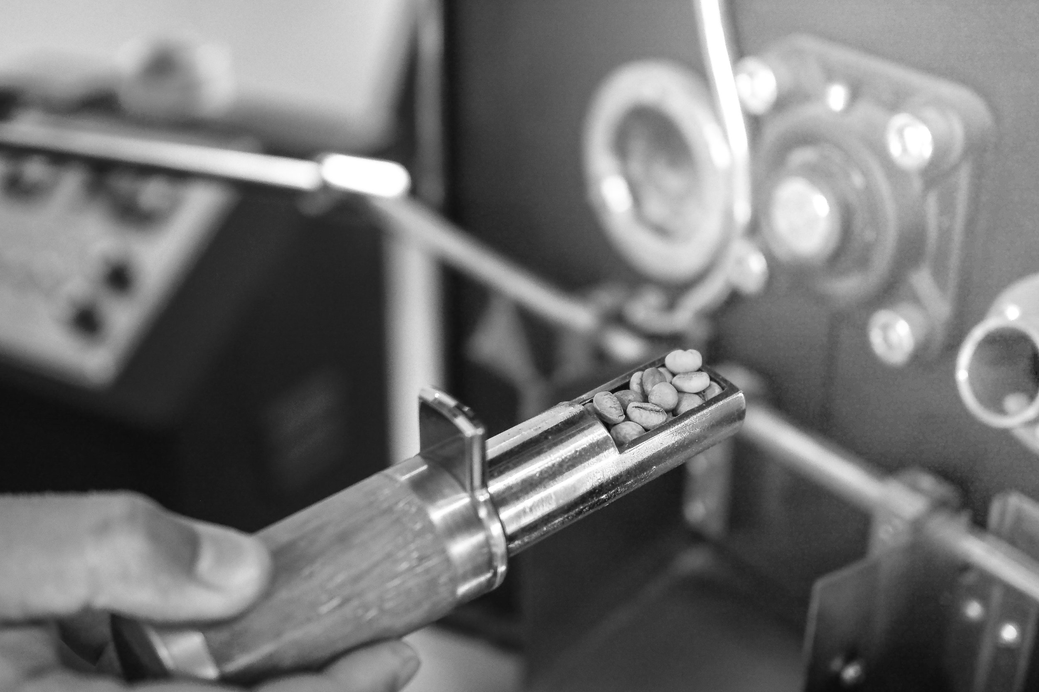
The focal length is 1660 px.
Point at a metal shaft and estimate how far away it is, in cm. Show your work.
Position in the image: (589, 462)
Edges: (491, 496), (743, 408)
Size in the image = √((743 - 491)² + (496 - 408)²) = 267 px
True size ≈ 7.0 cm
Distance = focal length × true size / size in the image = 1660 × 7.0 / 267 = 43.5 cm
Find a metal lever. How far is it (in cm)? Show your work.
Position in the image: (464, 465)
Edges: (431, 386), (504, 578)
Size in the image = √((504 - 431)² + (578 - 386)²) = 205 px
True size ≈ 5.3 cm
Distance = focal length × true size / size in the image = 1660 × 5.3 / 205 = 42.9 cm
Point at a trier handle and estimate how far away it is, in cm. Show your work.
Position in the image: (336, 581)
Edges: (127, 674), (476, 512)
Size in the image = √((476 - 127)² + (674 - 512)²) = 385 px
True size ≈ 10.2 cm
Distance = focal length × true size / size in the image = 1660 × 10.2 / 385 = 44.0 cm
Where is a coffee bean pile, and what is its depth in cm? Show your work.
Position in the image: (656, 396)
Edges: (604, 422), (705, 372)
Size in the image = √((705 - 604)² + (422 - 372)²) = 113 px
True size ≈ 3.0 cm
Distance = focal length × true size / size in the image = 1660 × 3.0 / 113 = 44.1 cm
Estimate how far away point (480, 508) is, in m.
0.434
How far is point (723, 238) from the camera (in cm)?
61.4
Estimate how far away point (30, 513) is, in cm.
47.0
